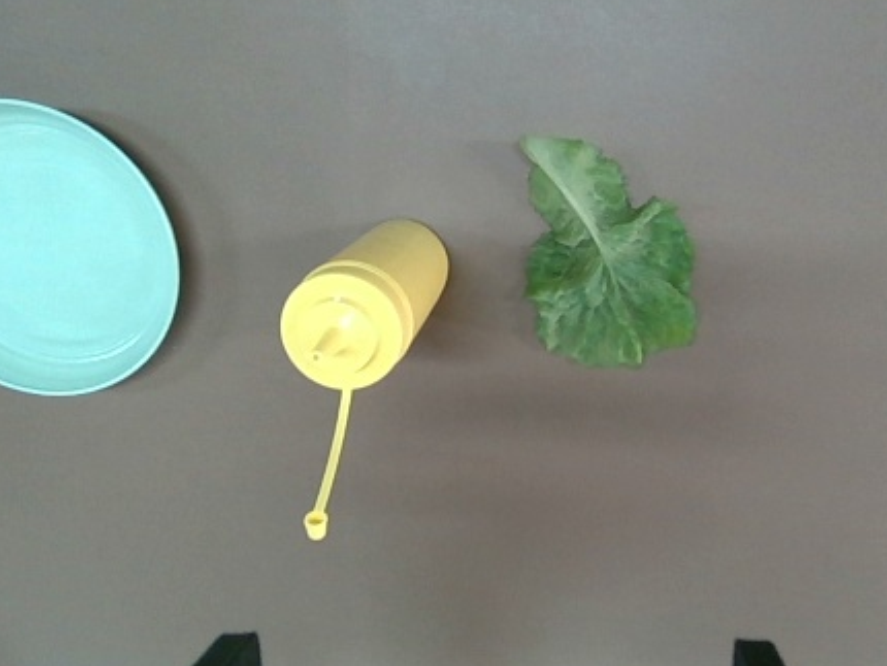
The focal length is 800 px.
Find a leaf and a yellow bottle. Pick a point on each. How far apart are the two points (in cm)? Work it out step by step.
Leaf: pixel (609, 264), depth ≈ 53.6 cm
Yellow bottle: pixel (353, 316), depth ≈ 38.9 cm
Offset in the image plane ≈ 14.1 cm
Depth offset = 53.6 − 38.9 = 14.7 cm
Distance = √(offset in the image plane² + depth offset²) = √(14.1² + 14.7²) = 20.4 cm
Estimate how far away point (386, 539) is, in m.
0.625
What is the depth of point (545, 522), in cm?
61.8
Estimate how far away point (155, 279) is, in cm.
54.7
